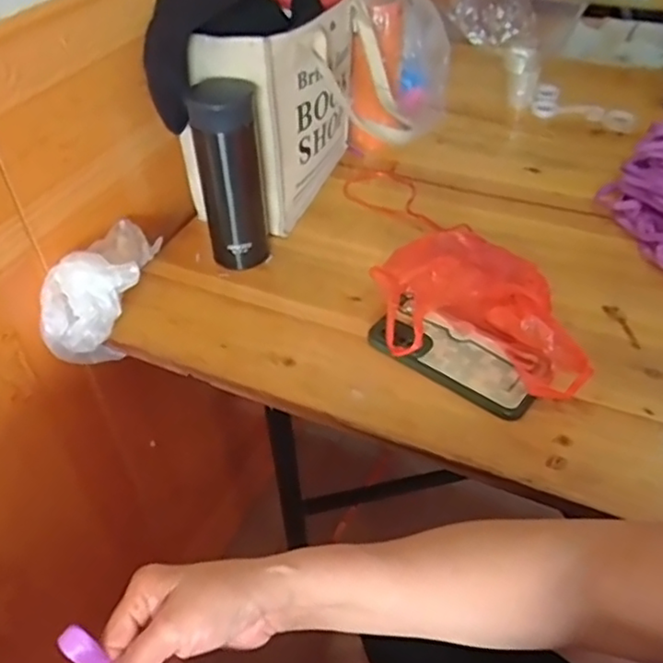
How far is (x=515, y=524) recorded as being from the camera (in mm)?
435

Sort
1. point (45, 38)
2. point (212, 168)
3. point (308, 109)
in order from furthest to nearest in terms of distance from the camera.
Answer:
point (308, 109), point (212, 168), point (45, 38)

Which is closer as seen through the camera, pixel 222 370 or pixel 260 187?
pixel 222 370

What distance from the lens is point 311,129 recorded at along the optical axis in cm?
74.3

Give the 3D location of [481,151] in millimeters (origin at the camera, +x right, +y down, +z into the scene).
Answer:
(208, -250, 901)

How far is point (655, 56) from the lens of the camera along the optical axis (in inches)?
70.19

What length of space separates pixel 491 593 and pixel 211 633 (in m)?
0.177

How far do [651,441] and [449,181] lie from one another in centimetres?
43.5

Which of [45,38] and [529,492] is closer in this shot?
[529,492]

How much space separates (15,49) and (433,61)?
541 millimetres

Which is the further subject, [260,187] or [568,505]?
[260,187]

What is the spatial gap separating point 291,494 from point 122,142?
0.627 metres

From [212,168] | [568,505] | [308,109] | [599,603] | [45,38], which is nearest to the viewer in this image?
[599,603]

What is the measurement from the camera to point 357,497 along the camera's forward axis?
3.910 feet

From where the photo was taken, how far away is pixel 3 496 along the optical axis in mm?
672

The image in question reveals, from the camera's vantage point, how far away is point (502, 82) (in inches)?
38.53

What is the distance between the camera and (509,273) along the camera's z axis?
668mm

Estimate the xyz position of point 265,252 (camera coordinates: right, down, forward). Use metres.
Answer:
(-0.075, -0.090, 0.740)

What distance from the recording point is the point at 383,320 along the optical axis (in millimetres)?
635

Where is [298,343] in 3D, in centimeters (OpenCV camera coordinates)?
(-3.2, 1.1, 64.1)

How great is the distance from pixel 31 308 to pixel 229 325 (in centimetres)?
19.2

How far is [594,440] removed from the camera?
54.7 centimetres

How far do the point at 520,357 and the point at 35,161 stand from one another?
1.573 feet
